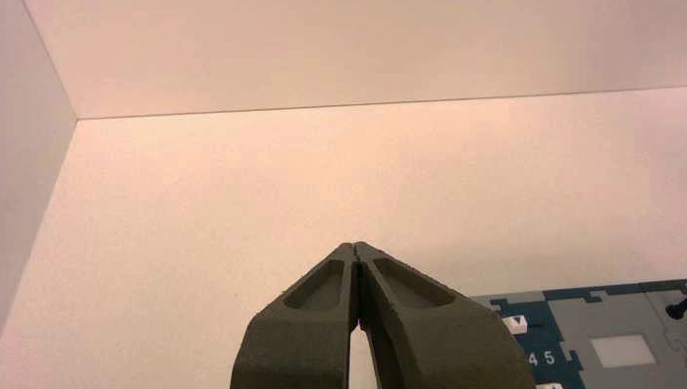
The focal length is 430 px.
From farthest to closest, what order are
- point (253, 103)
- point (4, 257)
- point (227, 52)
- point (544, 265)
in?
point (253, 103) → point (227, 52) → point (544, 265) → point (4, 257)

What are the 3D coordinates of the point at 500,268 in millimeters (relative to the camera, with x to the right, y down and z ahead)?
(186, 88, 516)

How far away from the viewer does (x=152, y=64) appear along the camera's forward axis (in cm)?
56.5

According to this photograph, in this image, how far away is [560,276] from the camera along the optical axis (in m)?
0.516

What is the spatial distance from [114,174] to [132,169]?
0.95 inches

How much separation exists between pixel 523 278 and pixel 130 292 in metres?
0.450

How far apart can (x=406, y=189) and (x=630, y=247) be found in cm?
28.9

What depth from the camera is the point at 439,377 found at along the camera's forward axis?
71mm

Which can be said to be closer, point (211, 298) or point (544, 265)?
point (211, 298)

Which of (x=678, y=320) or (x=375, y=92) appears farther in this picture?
(x=375, y=92)

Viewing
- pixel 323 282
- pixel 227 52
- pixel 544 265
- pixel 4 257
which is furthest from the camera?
pixel 227 52

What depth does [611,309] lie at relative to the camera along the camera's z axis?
39.9 centimetres

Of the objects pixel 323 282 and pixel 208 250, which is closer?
pixel 323 282

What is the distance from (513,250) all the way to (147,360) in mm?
432

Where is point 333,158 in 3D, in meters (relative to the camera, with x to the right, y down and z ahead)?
(-0.015, -0.051, 0.604)

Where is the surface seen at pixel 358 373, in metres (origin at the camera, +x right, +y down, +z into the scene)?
(0.015, 0.179, 0.428)

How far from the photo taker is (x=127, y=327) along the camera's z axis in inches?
17.12

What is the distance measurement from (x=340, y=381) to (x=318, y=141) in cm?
56.5

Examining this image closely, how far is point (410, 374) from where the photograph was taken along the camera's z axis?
7.6 cm

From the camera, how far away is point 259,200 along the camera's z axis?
0.548 m

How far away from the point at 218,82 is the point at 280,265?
0.289 metres

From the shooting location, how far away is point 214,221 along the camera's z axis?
1.721 feet

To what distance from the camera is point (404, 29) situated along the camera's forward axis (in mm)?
586
